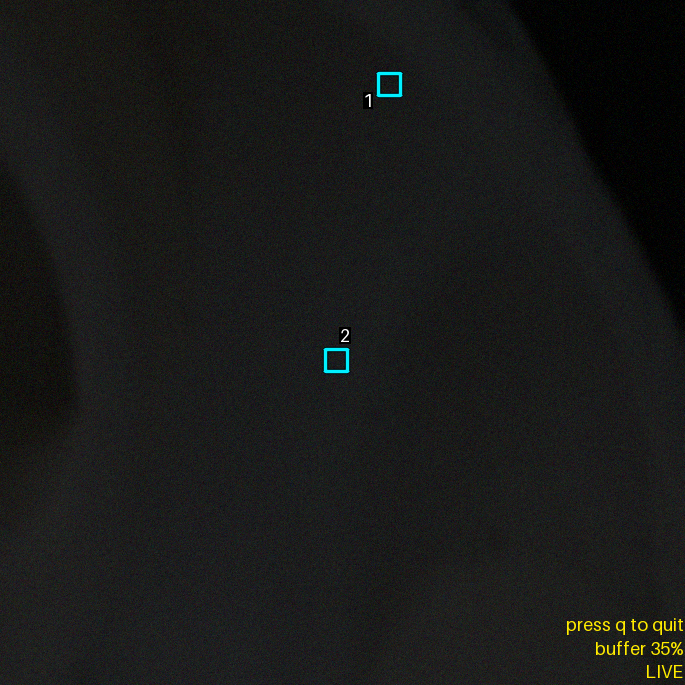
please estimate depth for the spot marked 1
As far as I can tell, the spot marked 1 is 8 cm from the camera.
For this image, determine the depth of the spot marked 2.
The spot marked 2 appears at a camera distance of 8 cm.
